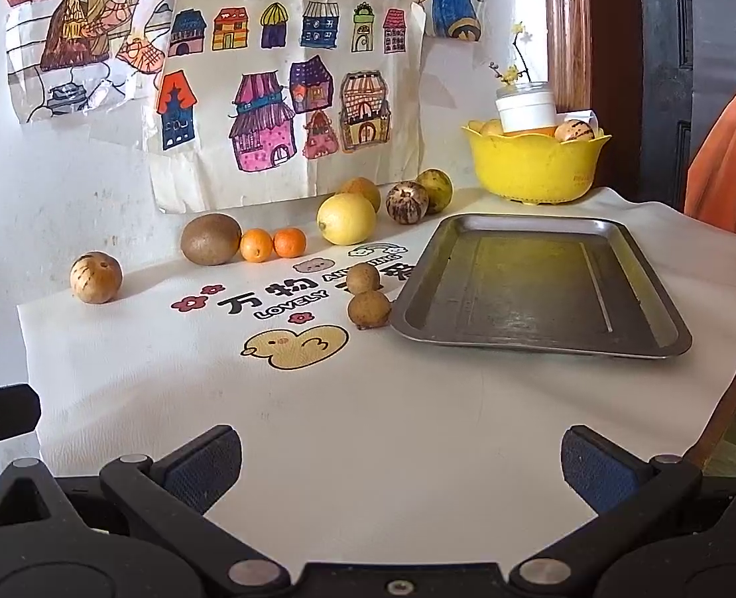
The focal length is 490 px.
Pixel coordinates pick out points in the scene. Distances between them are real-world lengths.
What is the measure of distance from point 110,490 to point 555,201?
25.35 inches

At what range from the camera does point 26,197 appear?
1.310ft

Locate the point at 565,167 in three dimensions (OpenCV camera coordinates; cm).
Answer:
(25.0, -17.0, 58.6)

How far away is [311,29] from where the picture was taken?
0.52 metres

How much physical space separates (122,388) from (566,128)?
570 mm

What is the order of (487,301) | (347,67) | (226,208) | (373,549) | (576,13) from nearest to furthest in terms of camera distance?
(373,549)
(487,301)
(226,208)
(347,67)
(576,13)

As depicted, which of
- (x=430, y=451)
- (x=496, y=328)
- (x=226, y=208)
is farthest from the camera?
(x=226, y=208)

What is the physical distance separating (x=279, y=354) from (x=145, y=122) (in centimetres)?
30.6

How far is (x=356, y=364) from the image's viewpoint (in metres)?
0.31

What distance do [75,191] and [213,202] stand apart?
15.0 centimetres

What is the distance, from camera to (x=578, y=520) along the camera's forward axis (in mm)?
179

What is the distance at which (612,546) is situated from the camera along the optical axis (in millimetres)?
57

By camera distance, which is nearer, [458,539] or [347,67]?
[458,539]

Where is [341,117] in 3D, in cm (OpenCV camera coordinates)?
(-3.4, -22.3, 58.2)

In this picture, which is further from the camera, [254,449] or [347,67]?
[347,67]

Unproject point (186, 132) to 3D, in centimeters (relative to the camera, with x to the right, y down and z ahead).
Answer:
(-19.3, -17.5, 48.3)

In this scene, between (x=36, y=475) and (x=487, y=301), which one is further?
(x=487, y=301)

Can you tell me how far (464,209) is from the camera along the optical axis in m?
0.64

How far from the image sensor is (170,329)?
363 mm

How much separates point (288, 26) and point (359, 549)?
52.6 cm

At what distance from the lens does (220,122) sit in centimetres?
49.9

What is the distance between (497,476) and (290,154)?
45.2 cm

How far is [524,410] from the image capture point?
0.25 meters
